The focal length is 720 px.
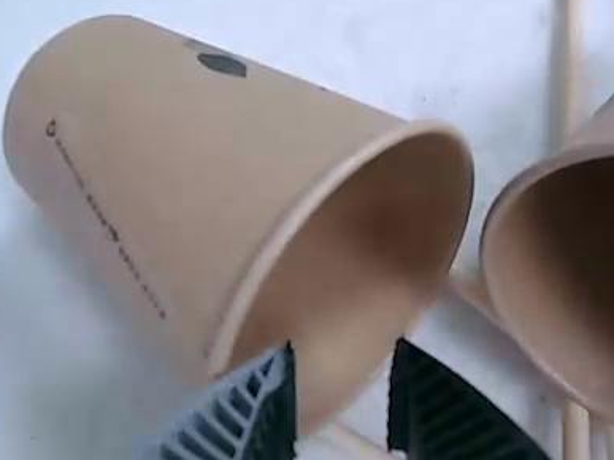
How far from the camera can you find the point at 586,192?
0.14 meters

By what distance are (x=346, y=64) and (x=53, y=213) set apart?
0.09m

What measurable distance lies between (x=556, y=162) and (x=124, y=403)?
0.11m

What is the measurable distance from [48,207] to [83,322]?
0.04 metres

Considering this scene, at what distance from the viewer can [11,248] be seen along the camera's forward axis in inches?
7.13

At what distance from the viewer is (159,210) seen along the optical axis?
115mm

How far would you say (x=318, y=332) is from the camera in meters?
0.15

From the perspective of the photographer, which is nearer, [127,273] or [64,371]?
[127,273]

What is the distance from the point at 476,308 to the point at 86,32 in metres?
0.10

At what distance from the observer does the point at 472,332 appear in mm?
159

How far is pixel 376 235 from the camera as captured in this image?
0.16m

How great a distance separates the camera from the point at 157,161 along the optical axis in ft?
0.39

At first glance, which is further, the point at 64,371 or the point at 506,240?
the point at 64,371

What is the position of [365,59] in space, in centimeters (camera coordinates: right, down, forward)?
(1.6, -4.6, 19.3)

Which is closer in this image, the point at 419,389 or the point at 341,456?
the point at 419,389

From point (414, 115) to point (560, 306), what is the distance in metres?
0.07

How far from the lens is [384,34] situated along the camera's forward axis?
0.642 ft

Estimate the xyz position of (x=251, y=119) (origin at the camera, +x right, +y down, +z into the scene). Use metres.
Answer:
(-0.009, -0.018, 0.115)

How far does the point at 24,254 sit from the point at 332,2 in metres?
0.11

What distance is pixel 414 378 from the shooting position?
4.71 inches

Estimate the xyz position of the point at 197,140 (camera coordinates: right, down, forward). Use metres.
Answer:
(-0.018, -0.014, 0.116)
